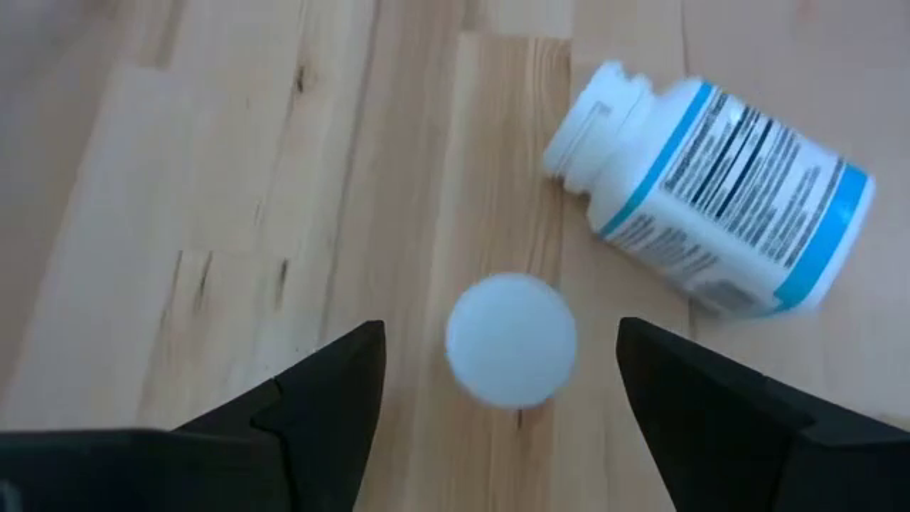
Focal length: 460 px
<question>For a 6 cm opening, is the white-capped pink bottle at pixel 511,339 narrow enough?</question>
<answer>yes</answer>
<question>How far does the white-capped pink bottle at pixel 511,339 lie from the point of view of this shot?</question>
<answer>Somewhere near 9.1 cm.</answer>
